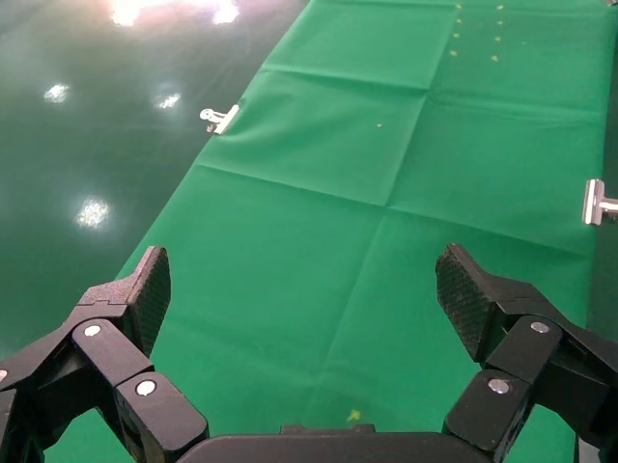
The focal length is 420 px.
what depth is point (x=222, y=350) at
In centimetres, please. Say it as you would aloud.
Fifty-two centimetres.
For this image, is the camera closer to point (x=175, y=197) or not, when compared with point (x=272, y=289)? Answer yes or no.
No.
Camera distance of point (x=616, y=269)? In centimetres, please. Say it as you would aloud.
Fifty-seven centimetres.
How far is point (x=345, y=158) from where the picture was taken? In centimetres, please. Say it as you would aloud.
Sixty-six centimetres.
Using depth, how far is point (x=175, y=197) from point (x=222, y=350)? In centimetres, please. Say it as you would aloud.
Twenty-six centimetres.
From where this photo was taken, how far away is point (x=145, y=199)? In centimetres, please. Say it as you would aloud.
Sixty-five centimetres.
How much is the distance from point (x=272, y=289) to point (x=616, y=269)? In centimetres, please. Say it as you would aloud.
Forty-five centimetres.
Find the distance between point (x=145, y=199) and point (x=551, y=443). In centimetres, please. Say it as you would aloud.
Sixty-one centimetres.
